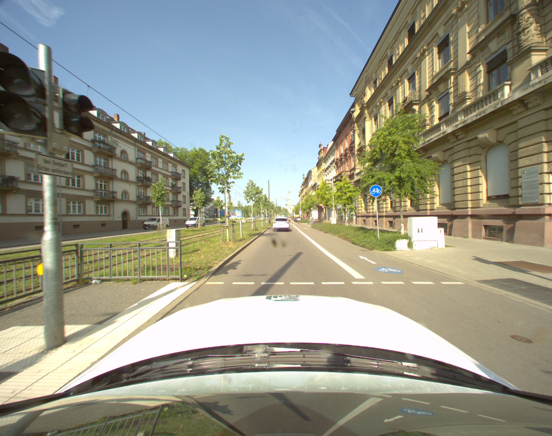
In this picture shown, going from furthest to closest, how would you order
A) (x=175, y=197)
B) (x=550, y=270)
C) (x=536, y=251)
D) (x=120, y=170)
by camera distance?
(x=175, y=197) > (x=120, y=170) > (x=536, y=251) > (x=550, y=270)

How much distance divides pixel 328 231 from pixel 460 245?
10895 mm

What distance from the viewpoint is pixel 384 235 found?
11.1 meters

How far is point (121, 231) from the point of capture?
28.9 metres

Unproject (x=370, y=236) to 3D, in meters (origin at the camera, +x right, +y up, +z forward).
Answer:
(5.18, -1.13, 11.85)

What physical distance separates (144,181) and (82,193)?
39.7ft

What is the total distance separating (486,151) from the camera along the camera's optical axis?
11029mm

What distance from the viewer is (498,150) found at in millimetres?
10498

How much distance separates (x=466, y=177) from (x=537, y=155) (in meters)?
3.41

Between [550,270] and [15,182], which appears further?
[15,182]

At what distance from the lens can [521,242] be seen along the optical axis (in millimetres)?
9032

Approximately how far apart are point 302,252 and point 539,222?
968cm

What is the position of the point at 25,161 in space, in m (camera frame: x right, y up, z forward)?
(-24.68, 5.28, 20.06)

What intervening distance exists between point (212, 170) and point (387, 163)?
9.61 meters

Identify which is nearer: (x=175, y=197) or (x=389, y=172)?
(x=389, y=172)

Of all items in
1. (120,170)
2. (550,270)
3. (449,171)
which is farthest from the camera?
(120,170)

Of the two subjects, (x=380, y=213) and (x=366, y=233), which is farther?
(x=380, y=213)

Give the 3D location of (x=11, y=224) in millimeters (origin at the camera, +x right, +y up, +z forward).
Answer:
(-24548, -713, 18866)

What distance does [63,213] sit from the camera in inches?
917

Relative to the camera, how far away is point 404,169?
9767 mm

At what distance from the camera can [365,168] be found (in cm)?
1206

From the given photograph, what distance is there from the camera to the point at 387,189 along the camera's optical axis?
1133 cm

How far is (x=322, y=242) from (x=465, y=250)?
21.2 feet
